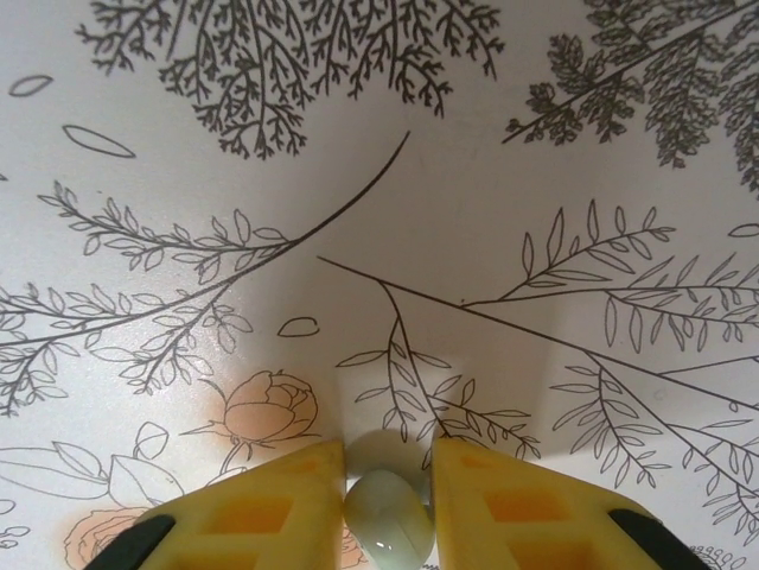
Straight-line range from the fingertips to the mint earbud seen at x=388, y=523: 12 mm.
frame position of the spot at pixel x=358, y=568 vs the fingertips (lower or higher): Lower.
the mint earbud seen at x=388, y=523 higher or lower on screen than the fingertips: Lower.
